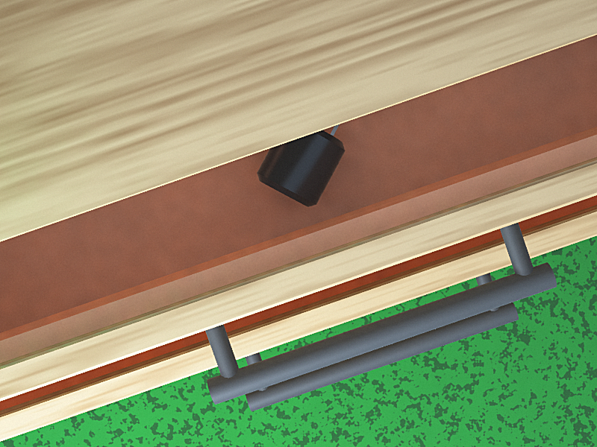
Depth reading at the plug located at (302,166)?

The camera sees the plug located at (302,166) at a depth of 420 mm.

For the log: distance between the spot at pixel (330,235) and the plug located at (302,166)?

Straight-line distance, the spot at pixel (330,235) to the plug located at (302,166): 55 mm.

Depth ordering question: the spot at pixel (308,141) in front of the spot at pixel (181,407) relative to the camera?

yes

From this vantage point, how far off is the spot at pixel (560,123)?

From the lens, the spot at pixel (560,123) is about 453 mm away.

